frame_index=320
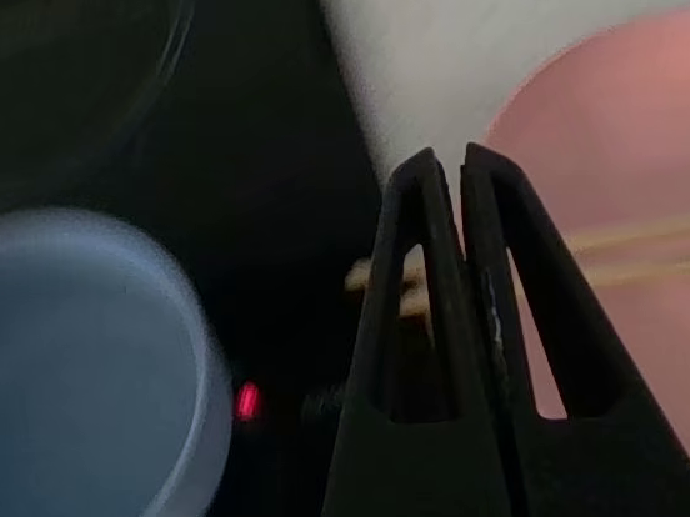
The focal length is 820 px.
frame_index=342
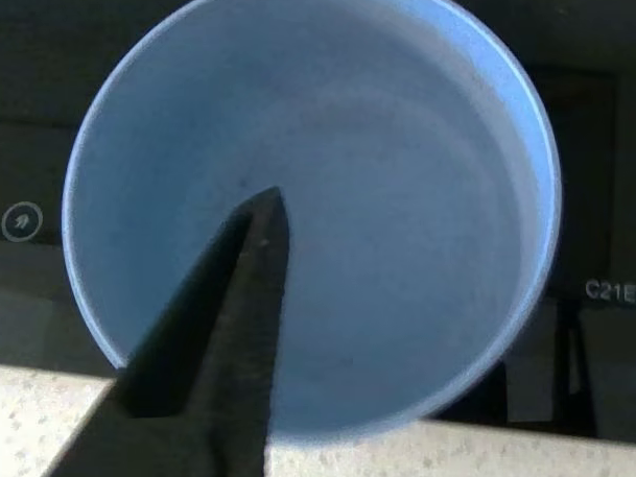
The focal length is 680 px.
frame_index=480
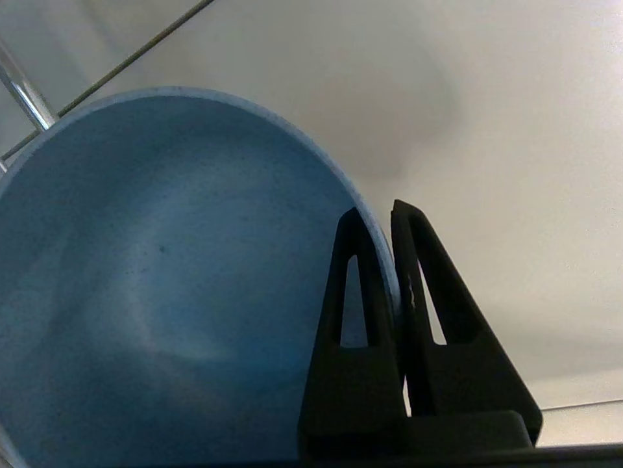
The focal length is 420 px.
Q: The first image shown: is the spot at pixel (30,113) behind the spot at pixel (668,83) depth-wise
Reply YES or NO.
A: YES
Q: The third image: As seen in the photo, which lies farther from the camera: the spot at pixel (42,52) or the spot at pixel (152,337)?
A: The spot at pixel (42,52)
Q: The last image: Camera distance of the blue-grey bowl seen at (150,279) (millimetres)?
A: 186 millimeters
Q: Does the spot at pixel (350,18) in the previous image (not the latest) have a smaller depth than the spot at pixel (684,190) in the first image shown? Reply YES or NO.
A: YES
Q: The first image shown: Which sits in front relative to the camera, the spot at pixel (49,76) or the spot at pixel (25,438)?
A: The spot at pixel (25,438)
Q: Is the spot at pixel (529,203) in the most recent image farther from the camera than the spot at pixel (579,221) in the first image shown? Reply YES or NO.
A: NO
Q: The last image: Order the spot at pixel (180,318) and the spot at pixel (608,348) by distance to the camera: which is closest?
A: The spot at pixel (180,318)
